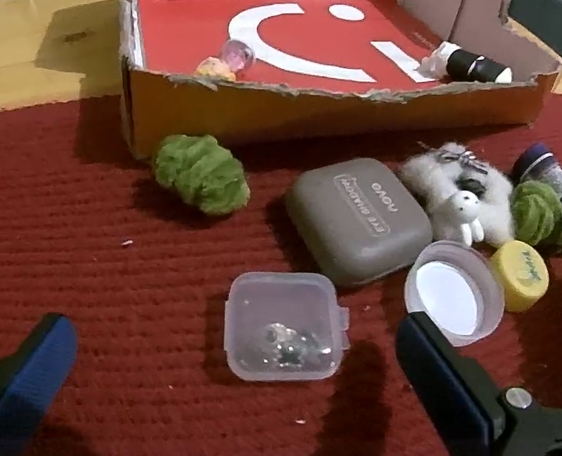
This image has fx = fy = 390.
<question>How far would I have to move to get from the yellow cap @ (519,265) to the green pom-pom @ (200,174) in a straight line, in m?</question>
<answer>0.135 metres</answer>
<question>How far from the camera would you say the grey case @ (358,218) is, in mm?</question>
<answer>136 millimetres</answer>
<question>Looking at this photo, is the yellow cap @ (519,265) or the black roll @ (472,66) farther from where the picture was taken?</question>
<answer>The black roll</answer>
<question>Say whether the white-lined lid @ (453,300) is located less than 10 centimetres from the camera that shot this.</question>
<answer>No</answer>
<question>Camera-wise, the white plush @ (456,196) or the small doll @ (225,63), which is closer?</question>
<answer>The white plush</answer>
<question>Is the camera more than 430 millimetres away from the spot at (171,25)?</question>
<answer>No</answer>
